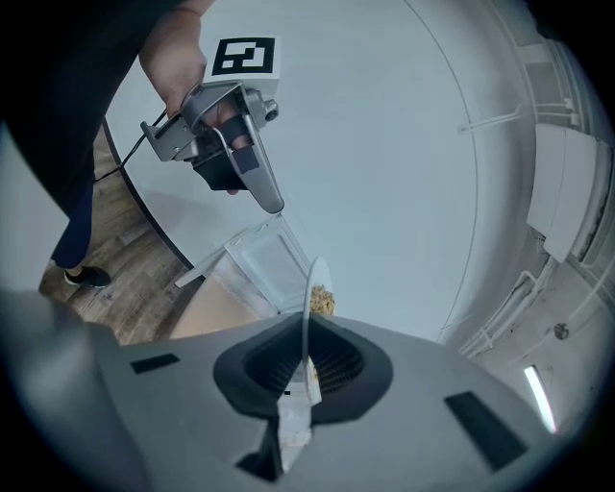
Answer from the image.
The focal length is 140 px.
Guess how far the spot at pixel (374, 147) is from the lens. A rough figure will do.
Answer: roughly 56 cm
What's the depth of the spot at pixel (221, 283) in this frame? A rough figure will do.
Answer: roughly 41 cm
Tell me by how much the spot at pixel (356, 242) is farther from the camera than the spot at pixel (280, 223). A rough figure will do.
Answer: roughly 40 cm
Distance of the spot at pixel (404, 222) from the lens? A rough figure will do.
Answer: roughly 75 cm
